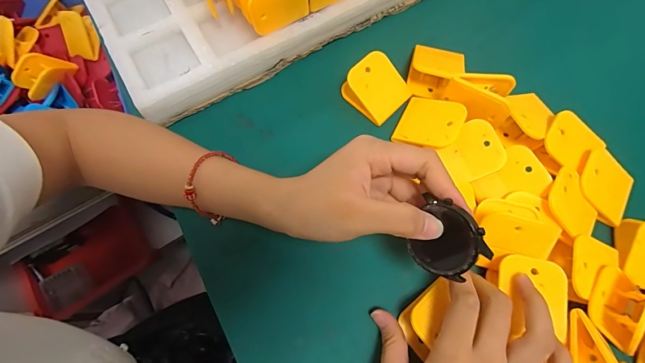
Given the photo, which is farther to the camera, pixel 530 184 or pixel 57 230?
pixel 57 230

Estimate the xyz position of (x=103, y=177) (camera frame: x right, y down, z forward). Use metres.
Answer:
(-0.172, -0.003, 0.274)

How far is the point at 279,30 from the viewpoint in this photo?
32.3cm

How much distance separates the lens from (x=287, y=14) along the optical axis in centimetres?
31.4

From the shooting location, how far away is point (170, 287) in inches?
19.02

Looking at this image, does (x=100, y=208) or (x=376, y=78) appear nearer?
(x=376, y=78)

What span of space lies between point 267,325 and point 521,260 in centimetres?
20.1

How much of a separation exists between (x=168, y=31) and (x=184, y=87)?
0.072 metres

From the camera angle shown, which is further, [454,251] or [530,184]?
[530,184]

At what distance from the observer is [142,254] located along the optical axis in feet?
2.040

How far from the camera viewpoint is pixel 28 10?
46.5 cm

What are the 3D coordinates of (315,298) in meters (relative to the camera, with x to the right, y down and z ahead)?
(-0.006, 0.096, 0.288)

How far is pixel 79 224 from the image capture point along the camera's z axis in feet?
2.068

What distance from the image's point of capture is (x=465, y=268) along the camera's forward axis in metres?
0.206

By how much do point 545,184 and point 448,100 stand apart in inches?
4.07

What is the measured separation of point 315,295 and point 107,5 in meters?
0.345

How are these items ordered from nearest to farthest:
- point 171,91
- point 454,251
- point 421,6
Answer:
point 454,251
point 171,91
point 421,6

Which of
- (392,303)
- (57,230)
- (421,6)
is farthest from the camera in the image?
(57,230)

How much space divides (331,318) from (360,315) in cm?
2.3

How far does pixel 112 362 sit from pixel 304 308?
0.138 metres

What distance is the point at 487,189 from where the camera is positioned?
28.6cm

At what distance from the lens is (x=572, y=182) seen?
274 millimetres

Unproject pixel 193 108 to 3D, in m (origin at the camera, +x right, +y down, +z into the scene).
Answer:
(-0.121, -0.069, 0.328)
